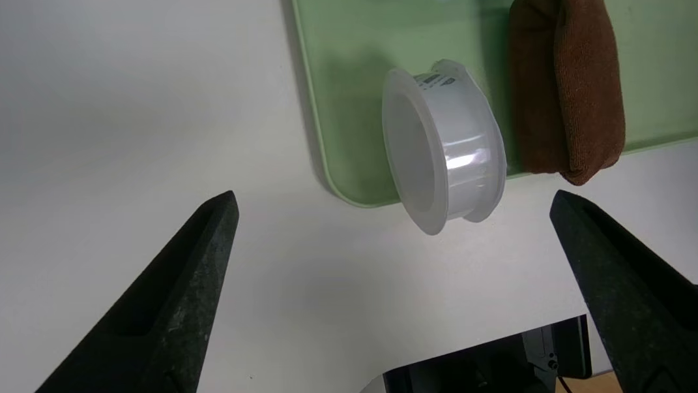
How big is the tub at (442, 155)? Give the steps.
Actual size ≈ 8.8 cm
Opposite edges: (424, 73), (464, 219)
Size in the image = √((464 − 424)² + (219 − 73)²) = 151 px
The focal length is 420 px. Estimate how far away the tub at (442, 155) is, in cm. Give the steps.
Distance = focal length × actual size / size in the image = 420 × 8.8 / 151 = 24.5 cm
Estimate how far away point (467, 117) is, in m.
0.23
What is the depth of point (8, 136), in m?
0.28
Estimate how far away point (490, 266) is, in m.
0.36
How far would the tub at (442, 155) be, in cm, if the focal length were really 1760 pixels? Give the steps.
Distance = focal length × actual size / size in the image = 1760 × 8.8 / 151 = 102.6 cm
